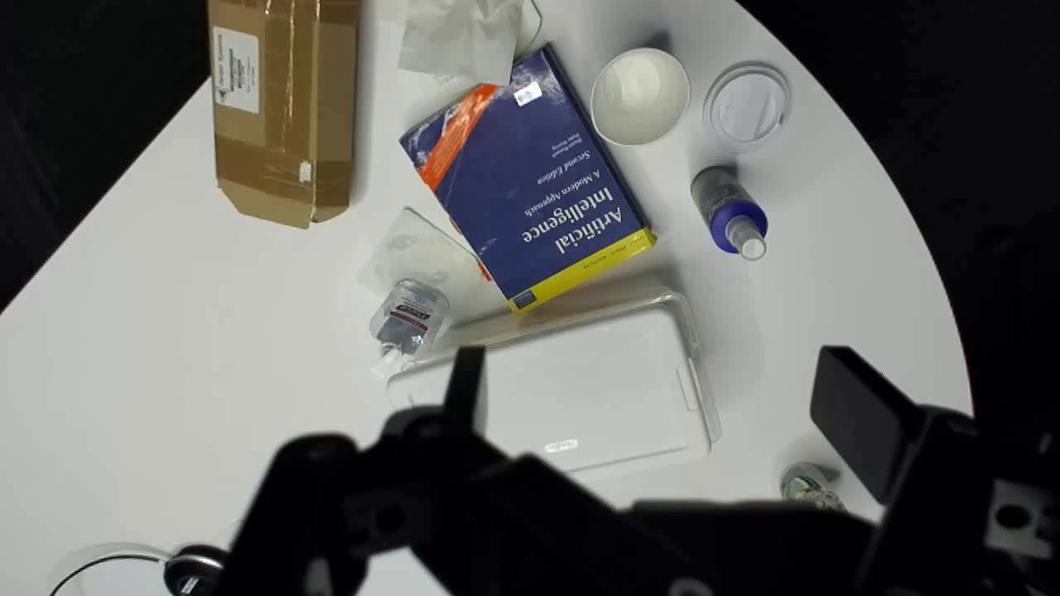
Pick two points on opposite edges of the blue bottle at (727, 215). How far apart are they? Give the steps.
Physical size ≈ 4.6 cm
Edge pixels: (708, 227), (754, 199)
Size in pixels = √((754 - 708)² + (227 - 199)²) = 54 px
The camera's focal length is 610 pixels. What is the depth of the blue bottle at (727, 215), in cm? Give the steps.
Depth = focal length × physical size / size in pixels = 610 × 4.6 / 54 = 52.0 cm
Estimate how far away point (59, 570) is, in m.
1.106
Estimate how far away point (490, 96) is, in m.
0.618
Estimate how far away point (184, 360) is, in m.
0.865
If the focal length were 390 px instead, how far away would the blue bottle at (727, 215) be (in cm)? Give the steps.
Depth = focal length × physical size / size in pixels = 390 × 4.6 / 54 = 33.2 cm
